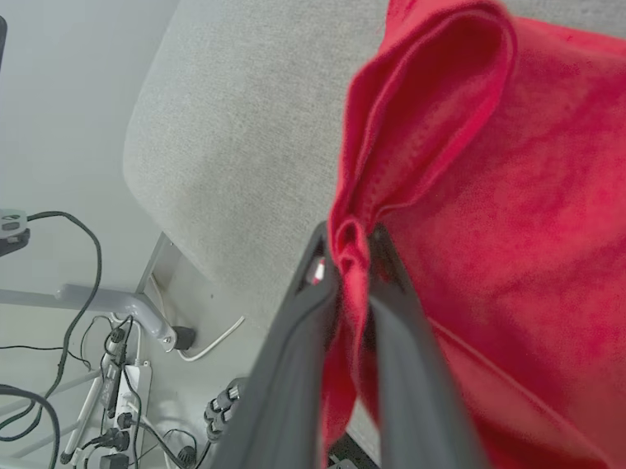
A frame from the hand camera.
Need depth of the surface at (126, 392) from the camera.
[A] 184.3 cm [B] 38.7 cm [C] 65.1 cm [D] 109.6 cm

D

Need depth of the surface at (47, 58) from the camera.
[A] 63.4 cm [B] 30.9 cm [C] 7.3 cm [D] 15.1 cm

A

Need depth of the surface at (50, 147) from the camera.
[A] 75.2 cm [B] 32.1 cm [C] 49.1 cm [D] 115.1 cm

A

